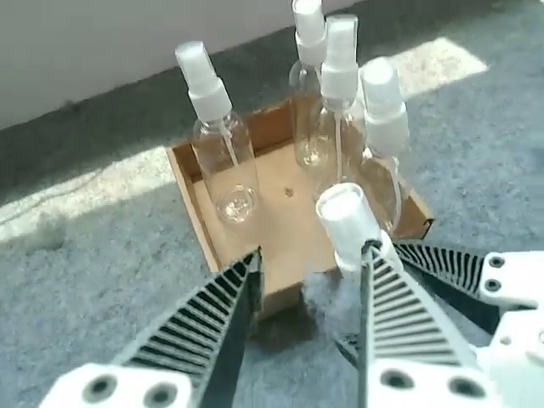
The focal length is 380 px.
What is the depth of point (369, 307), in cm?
10.5
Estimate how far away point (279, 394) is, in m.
0.25
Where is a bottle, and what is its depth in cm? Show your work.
Pixel: (222, 142)
Edges: (193, 137), (245, 124)
Size in the image = √((245 - 193)² + (137 - 124)²) = 54 px
Actual size ≈ 3.6 cm
Depth = focal length × actual size / size in the image = 380 × 3.6 / 54 = 25.3 cm
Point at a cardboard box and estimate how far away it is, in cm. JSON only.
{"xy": [287, 229], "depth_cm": 31.1}
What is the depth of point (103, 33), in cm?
39.0
